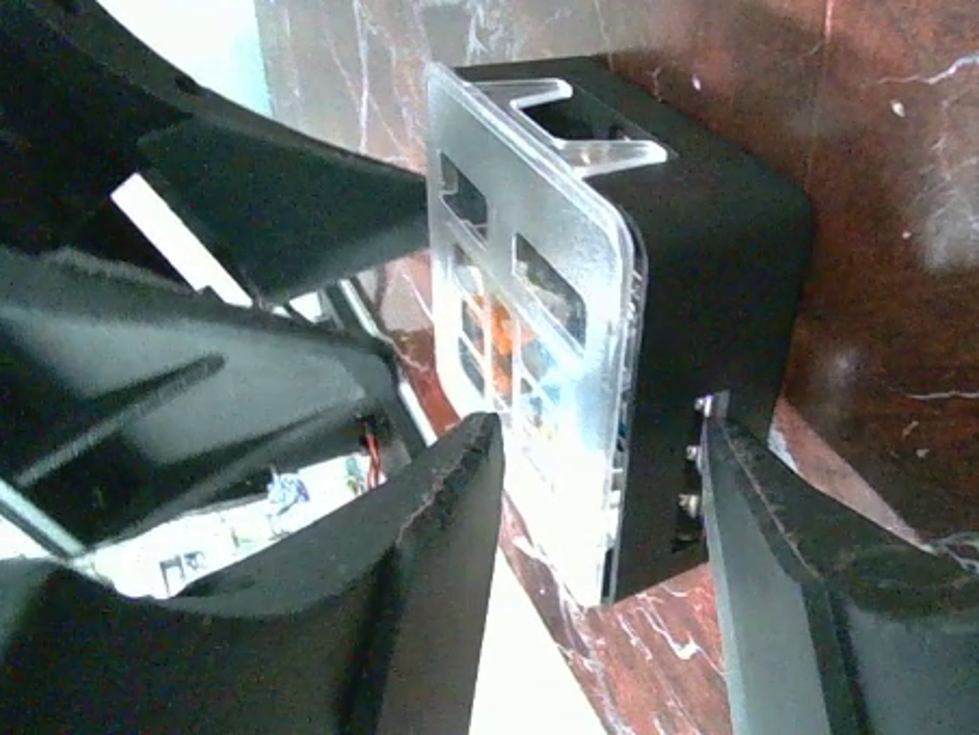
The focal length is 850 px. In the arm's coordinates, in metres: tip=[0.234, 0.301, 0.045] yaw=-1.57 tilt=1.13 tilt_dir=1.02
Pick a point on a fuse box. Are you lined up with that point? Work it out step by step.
Fuse box: at (655, 299)
Where the gripper would land if lowered vertically: (578, 428)
Gap right in the picture ≈ 0.018 m
Gap up in the picture ≈ 0.029 m
Picture right, in the arm's axes = (cos(yaw), sin(yaw)) = (cos(-1.57), sin(-1.57)) = (0.001, -1.000)
Picture up, in the arm's axes = (-sin(yaw), cos(yaw)) = (1.000, 0.001)
Move = gap right × picture right + gap up × picture up = 0.018 × (0.001, -1.000) + 0.029 × (1.000, 0.001) = (0.029, -0.018) m
New position = tip + move = (0.234, 0.301) + (0.029, -0.018) = (0.263, 0.283) m
Distance to move = √(0.029² + (-0.018)²) = 0.034 m
Lined up (within 0.02 m)? 0.034 ≥ 0.02, so no
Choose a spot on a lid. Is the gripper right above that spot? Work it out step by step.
Lid: at (537, 266)
Where the gripper would land if lowered vertically: (578, 428)
Gap right in the picture ≈ -0.013 m
Gap up in the picture ≈ 0.026 m
Picture right, in the arm's axes = (cos(yaw), sin(yaw)) = (cos(-1.57), sin(-1.57)) = (0.001, -1.000)
Picture up, in the arm's axes = (-sin(yaw), cos(yaw)) = (1.000, 0.001)
Move = gap right × picture right + gap up × picture up = -0.013 × (0.001, -1.000) + 0.026 × (1.000, 0.001) = (0.026, 0.013) m
New position = tip + move = (0.234, 0.301) + (0.026, 0.013) = (0.260, 0.314) m
Distance to move = √(0.026² + 0.013²) = 0.029 m
Lined up (within 0.02 m)? 0.029 ≥ 0.02, so no
